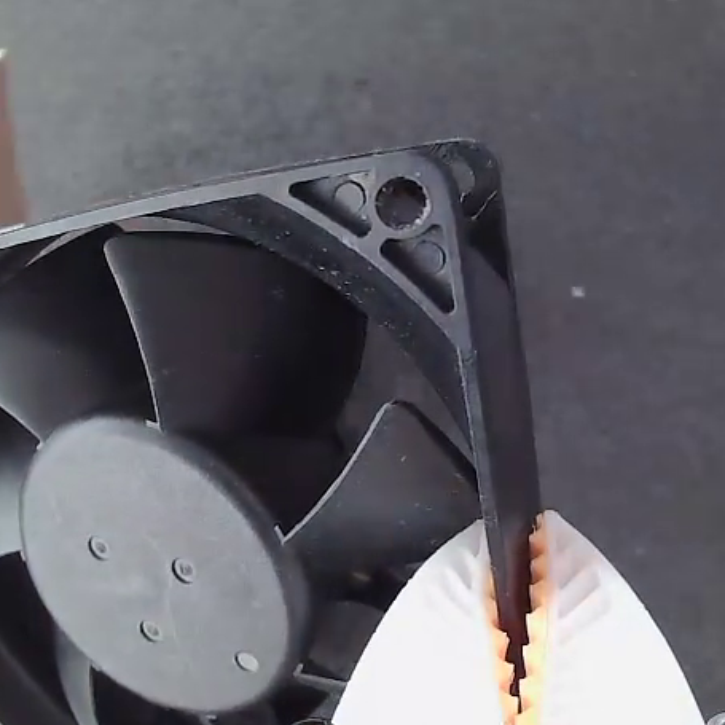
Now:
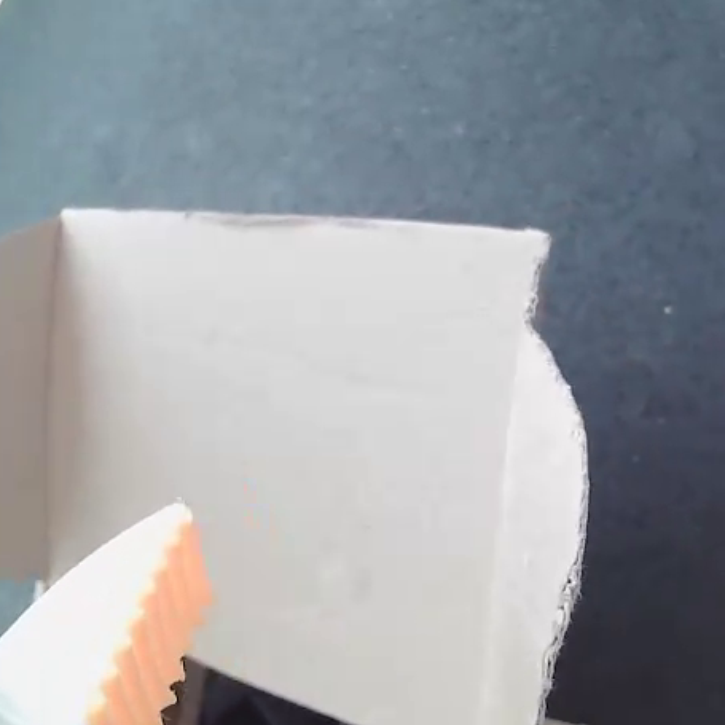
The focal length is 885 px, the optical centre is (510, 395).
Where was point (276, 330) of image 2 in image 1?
out of view
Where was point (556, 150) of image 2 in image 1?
[113, 20]
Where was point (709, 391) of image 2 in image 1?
[227, 130]
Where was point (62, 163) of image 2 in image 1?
out of view
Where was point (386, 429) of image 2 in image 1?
out of view
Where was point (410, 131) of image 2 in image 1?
[26, 54]
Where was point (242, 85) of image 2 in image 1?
out of view
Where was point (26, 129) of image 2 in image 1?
out of view
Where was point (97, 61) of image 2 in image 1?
out of view
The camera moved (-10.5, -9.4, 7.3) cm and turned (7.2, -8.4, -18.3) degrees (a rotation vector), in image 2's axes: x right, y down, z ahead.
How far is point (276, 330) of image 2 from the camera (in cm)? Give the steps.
Same point in image 1: out of view, so can't triangulate
Estimated depth: about 21.5 cm
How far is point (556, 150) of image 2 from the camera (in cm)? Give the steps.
Same point in image 1: (113, 20)
Lens distortion: too large to triangulate
Estimated depth: about 34.5 cm
